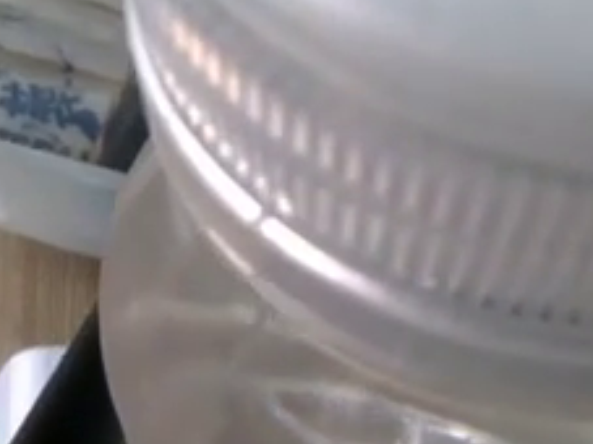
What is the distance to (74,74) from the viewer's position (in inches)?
15.73

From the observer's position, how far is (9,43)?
1.293ft

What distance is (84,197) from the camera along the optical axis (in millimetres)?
301

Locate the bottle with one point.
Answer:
(534, 309)

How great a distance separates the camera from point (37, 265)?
0.331 meters
